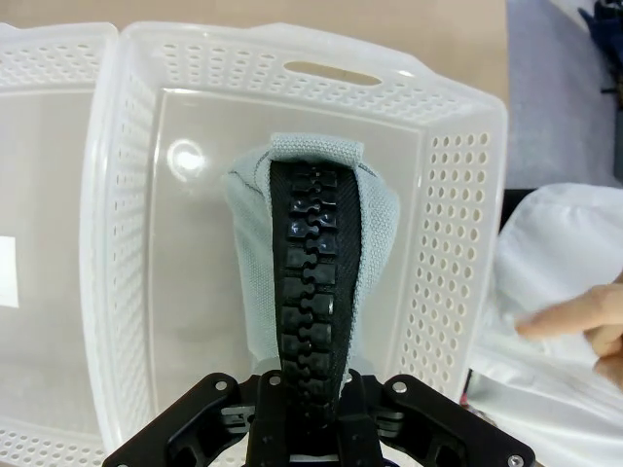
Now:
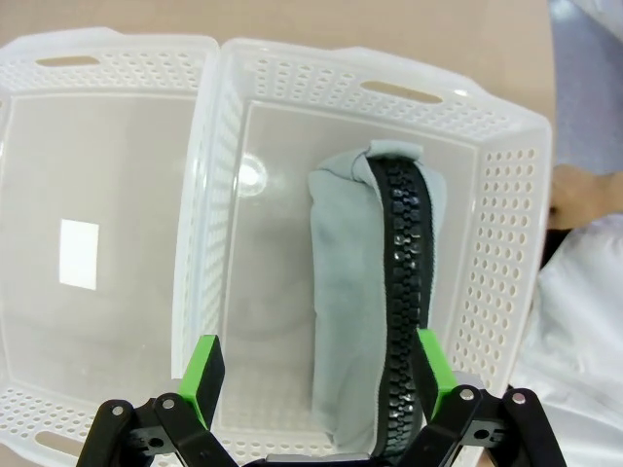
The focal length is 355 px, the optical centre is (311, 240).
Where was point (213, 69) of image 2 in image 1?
[111, 59]
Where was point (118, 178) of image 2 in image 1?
[30, 185]
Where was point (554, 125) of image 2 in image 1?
[508, 108]
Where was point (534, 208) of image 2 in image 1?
[487, 200]
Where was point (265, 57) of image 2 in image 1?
[171, 41]
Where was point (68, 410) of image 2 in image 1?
[10, 433]
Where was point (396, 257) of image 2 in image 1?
moved
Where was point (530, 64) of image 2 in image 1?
[482, 41]
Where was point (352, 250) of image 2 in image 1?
hidden
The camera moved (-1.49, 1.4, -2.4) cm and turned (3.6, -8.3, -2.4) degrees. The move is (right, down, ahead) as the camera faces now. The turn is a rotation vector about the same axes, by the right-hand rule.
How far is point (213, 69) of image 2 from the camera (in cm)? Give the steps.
Same point in image 1: (111, 59)
Lens distortion: too large to triangulate
Depth by eye ≈ 16.4 cm
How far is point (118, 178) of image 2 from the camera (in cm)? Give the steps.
Same point in image 1: (30, 185)
Lens distortion: too large to triangulate
Depth by eye ≈ 22.8 cm
